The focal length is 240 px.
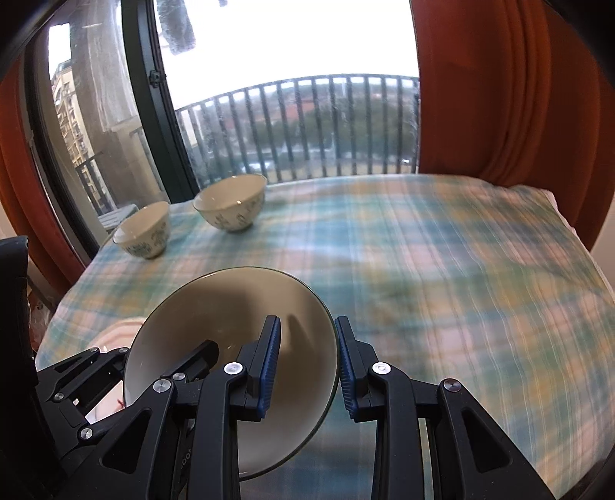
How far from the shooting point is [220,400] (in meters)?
0.062

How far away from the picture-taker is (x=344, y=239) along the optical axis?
12.98 inches

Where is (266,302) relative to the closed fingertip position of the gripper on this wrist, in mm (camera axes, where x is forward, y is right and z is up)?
(11, -25, 13)

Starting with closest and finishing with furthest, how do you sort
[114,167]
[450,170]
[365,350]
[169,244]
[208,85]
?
[365,350] < [169,244] < [450,170] < [208,85] < [114,167]

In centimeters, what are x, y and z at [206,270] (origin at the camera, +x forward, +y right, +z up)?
(31.9, -14.1, -1.0)

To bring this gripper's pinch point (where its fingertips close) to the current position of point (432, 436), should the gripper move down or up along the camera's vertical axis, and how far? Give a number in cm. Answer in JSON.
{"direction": "down", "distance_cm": 2.4}

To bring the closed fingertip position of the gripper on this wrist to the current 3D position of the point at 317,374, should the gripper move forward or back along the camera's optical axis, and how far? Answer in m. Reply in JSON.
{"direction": "back", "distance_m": 0.023}

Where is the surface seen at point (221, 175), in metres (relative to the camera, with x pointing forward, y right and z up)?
(0.666, -0.260, 0.272)

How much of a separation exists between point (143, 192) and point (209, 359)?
2564 mm

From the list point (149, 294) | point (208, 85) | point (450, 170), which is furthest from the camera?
point (208, 85)

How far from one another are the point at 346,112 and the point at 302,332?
574mm

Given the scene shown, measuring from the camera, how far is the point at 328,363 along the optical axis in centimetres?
10.0

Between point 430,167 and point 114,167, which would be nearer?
point 430,167

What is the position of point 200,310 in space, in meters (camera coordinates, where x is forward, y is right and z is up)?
(0.145, -0.070, -0.031)

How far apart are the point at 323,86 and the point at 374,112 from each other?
14.5cm

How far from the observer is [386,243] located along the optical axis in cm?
31.2

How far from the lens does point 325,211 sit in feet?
1.277

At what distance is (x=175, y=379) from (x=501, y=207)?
0.548 m

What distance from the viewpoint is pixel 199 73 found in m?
0.435

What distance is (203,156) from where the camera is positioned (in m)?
0.621

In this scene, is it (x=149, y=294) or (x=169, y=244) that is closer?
(x=149, y=294)

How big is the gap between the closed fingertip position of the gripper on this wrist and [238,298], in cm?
4.9

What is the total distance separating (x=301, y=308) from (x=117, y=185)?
8.967 ft

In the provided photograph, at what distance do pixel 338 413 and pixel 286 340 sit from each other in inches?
3.77

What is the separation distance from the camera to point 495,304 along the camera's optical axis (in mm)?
212

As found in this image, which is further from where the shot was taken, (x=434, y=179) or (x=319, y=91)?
(x=319, y=91)

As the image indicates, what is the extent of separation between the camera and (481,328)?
0.197 metres
